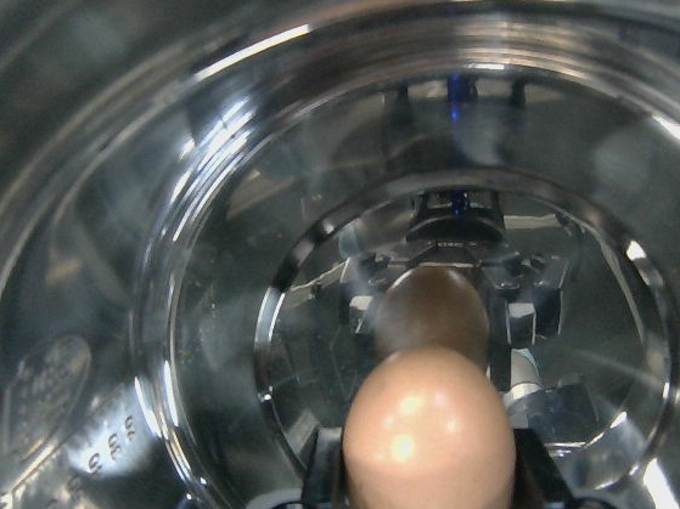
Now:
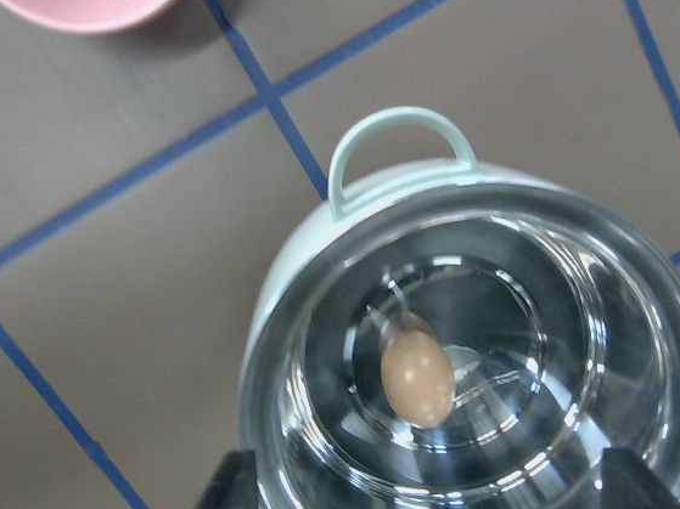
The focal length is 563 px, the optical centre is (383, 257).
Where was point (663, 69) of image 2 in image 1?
out of view
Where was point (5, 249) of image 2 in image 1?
out of view
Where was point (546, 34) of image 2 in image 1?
out of view
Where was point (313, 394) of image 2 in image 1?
[186, 389]
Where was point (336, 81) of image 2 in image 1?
out of view
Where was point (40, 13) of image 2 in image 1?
out of view
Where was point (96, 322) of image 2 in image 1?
out of view
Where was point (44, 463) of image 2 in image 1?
out of view
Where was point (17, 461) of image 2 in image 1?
out of view
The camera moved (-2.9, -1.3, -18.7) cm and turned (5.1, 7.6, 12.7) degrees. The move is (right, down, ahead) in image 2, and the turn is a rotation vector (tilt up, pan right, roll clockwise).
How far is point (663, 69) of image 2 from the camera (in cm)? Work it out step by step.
Same point in image 1: out of view, so can't triangulate
Estimated depth ≈ 38.3 cm
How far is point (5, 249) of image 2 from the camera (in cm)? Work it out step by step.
Same point in image 1: out of view, so can't triangulate
Estimated depth ≈ 36.7 cm
